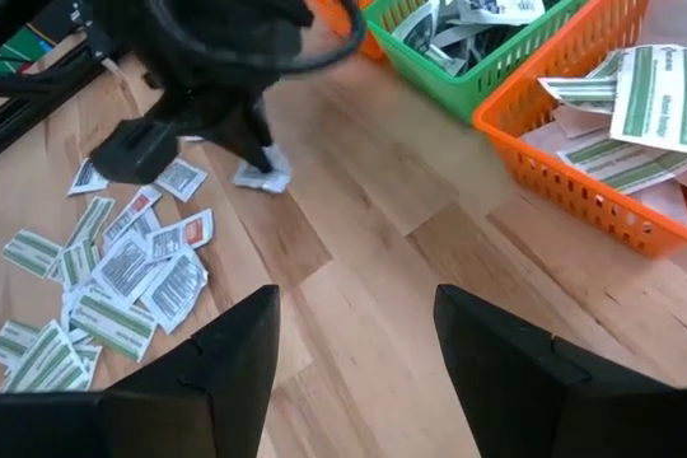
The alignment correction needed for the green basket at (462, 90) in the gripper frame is 68 mm to the right and 47 mm up.
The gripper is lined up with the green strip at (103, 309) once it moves 187 mm to the left and 120 mm down.
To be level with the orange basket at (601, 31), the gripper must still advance 155 mm.
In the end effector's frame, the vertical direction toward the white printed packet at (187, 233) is down.
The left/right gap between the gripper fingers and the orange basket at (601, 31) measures 143 mm to the right.
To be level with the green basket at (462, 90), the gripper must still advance 149 mm.
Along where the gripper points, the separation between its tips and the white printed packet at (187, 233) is 215 mm.
